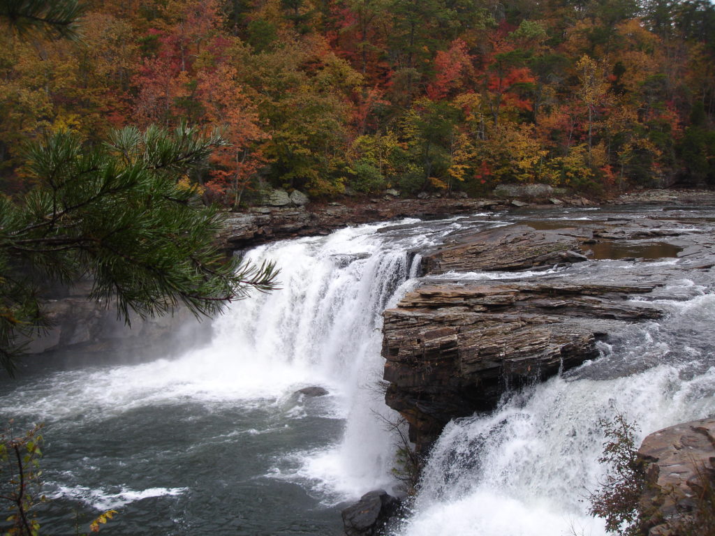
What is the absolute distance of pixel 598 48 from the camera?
112ft

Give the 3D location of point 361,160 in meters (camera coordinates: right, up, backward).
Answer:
(0.22, 6.21, -28.64)

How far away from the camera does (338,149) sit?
27766 mm

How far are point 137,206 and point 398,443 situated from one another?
8590 millimetres

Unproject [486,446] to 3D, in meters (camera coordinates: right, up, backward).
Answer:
(2.20, -3.05, -8.45)

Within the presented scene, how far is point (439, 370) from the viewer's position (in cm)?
918

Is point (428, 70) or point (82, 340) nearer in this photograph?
point (82, 340)

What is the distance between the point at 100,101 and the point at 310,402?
18169mm

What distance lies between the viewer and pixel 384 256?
15.5 meters

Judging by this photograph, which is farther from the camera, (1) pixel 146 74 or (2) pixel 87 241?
(1) pixel 146 74

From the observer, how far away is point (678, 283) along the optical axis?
11.2 metres

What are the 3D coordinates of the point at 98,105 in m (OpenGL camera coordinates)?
(-12.01, 7.54, -22.97)

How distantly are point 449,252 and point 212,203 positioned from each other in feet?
38.1

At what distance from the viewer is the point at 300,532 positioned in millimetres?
8664

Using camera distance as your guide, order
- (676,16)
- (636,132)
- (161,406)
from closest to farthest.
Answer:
1. (161,406)
2. (636,132)
3. (676,16)

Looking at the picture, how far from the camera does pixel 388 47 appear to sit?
34.2 m

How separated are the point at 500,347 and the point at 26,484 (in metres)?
7.15

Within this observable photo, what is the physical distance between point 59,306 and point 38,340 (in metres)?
1.35

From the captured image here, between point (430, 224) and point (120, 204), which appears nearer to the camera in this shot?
point (120, 204)

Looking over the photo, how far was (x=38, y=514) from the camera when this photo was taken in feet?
29.8

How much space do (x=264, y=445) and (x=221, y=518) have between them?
2.34 m

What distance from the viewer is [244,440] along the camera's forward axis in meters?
11.5

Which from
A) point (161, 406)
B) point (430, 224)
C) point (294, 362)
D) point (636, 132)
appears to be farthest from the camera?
point (636, 132)
